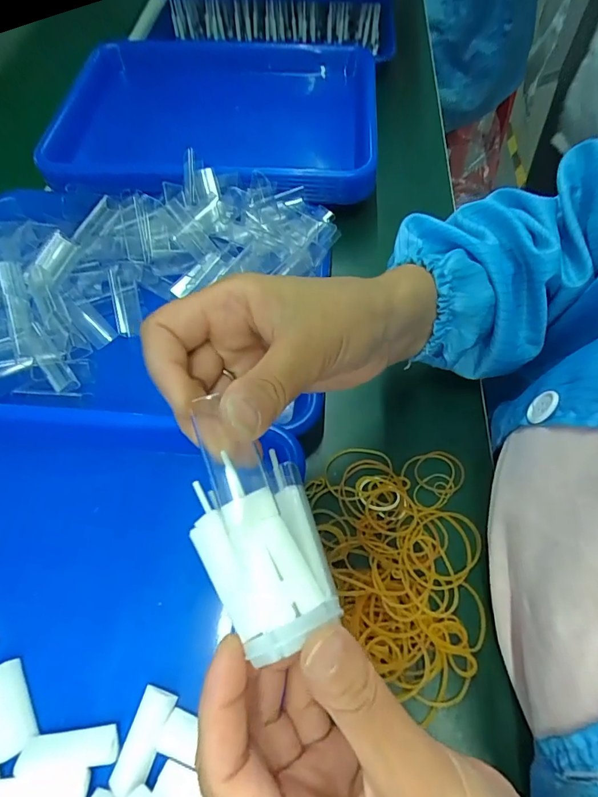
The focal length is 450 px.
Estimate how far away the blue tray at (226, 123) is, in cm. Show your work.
Edges: (39, 142), (377, 152)
Real size ~ 35.1 cm
Size in pixels = sqrt((377 - 39)**2 + (152 - 142)**2) = 338 px
Depth = focal length * real size / size in pixels = 450 * 35.1 / 338 = 46.7 cm
